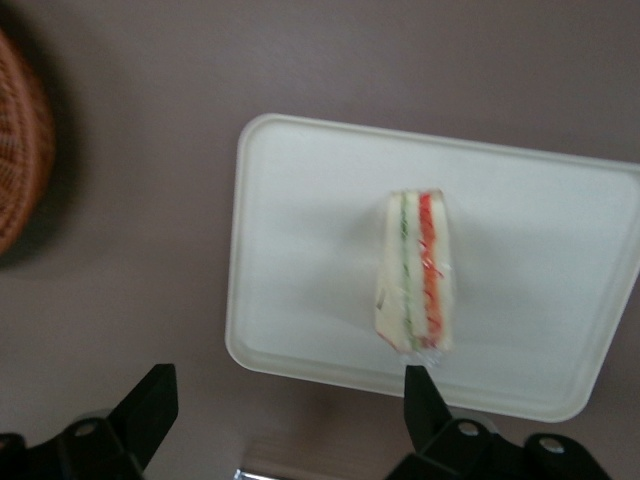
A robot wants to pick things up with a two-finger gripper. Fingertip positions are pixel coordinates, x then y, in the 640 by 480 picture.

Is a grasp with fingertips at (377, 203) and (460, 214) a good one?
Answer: No

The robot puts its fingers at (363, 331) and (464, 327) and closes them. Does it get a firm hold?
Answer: Yes

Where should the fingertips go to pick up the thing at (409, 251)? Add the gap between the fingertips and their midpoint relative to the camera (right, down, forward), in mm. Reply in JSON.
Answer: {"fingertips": [[364, 305], [470, 324]], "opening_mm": 89, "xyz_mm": [79, 58, 323]}

